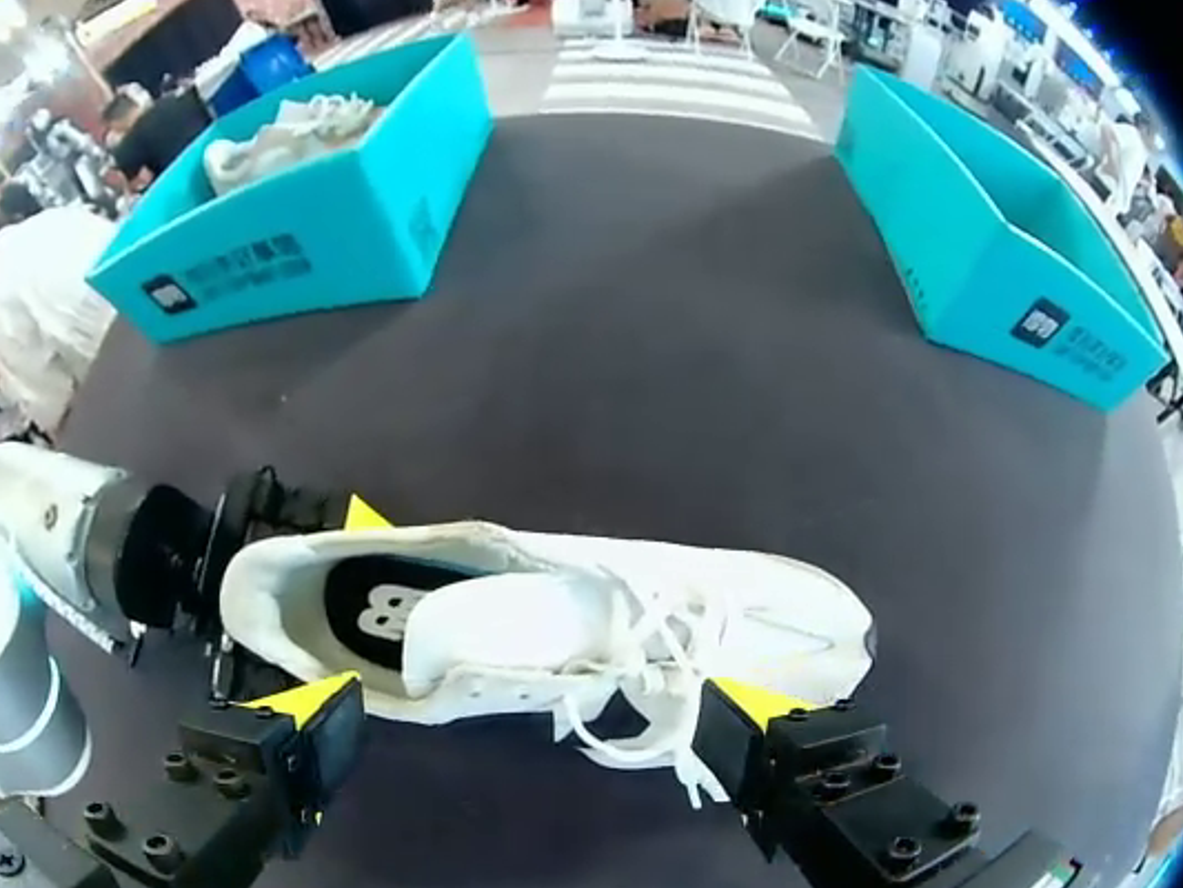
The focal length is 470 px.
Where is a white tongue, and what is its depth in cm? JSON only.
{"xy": [504, 620], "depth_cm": 14.8}
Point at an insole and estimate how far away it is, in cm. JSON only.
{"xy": [371, 589], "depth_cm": 22.1}
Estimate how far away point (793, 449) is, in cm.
25.4
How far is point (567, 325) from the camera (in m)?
0.30
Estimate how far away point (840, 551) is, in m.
0.23
